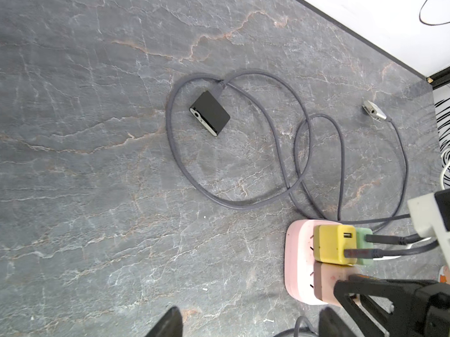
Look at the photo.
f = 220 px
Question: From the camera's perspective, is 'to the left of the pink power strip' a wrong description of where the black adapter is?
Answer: no

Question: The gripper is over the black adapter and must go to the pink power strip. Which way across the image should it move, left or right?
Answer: right

